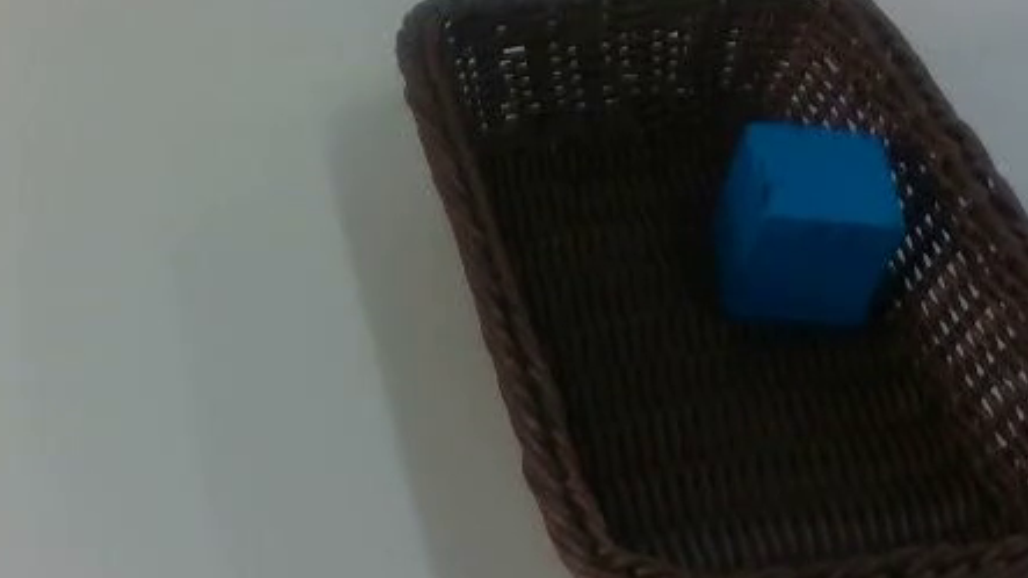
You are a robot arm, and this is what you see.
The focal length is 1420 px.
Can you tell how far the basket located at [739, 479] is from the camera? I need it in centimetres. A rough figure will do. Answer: 48 centimetres
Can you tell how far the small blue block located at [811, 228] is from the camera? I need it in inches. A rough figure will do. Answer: 19 inches
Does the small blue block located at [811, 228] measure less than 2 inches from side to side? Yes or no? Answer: no
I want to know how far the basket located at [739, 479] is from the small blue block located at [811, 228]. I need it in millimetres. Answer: 90 millimetres
